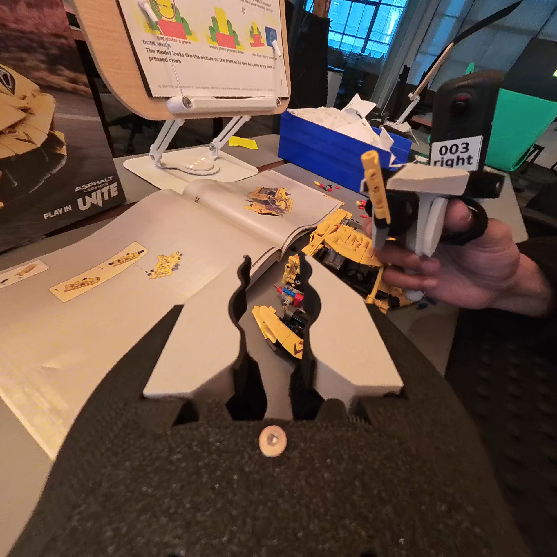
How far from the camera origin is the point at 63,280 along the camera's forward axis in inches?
9.13

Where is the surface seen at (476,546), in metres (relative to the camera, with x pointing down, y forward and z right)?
(0.043, 0.037, 0.032)

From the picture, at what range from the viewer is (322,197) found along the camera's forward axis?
19.24 inches

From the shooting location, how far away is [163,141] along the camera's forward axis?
386 mm

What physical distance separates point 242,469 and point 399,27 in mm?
7300

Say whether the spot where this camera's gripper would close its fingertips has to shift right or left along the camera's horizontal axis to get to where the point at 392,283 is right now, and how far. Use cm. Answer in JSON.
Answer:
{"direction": "right", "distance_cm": 11.6}

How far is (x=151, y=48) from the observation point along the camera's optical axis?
0.862 ft

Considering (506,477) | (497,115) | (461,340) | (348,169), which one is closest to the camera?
(506,477)

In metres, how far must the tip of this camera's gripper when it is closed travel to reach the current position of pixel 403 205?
0.12

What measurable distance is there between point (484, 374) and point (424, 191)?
21.0 centimetres

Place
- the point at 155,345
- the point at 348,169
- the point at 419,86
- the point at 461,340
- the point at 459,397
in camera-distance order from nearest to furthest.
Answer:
the point at 155,345 < the point at 459,397 < the point at 461,340 < the point at 348,169 < the point at 419,86

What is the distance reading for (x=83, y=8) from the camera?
217 mm

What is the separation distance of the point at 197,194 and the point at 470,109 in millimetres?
327

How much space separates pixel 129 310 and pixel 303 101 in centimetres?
148.5

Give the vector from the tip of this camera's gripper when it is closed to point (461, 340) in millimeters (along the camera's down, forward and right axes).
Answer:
(87, 119, 212)

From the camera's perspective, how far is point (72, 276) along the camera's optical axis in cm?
23.7

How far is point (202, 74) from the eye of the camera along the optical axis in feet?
1.02

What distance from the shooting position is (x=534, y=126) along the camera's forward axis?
0.95 m

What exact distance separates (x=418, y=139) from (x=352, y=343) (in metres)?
1.57

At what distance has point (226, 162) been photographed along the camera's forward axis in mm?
518

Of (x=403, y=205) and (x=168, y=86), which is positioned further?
(x=168, y=86)

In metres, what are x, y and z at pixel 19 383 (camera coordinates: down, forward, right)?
(0.075, 0.168, -0.186)

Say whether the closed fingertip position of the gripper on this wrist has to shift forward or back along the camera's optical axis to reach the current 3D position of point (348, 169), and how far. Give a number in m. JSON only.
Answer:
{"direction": "forward", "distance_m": 0.378}

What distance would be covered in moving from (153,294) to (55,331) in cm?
7.8

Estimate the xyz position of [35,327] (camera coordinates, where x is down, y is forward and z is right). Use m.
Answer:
(0.041, 0.196, -0.204)

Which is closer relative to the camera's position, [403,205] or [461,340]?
[403,205]

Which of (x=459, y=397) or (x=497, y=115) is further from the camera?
(x=497, y=115)
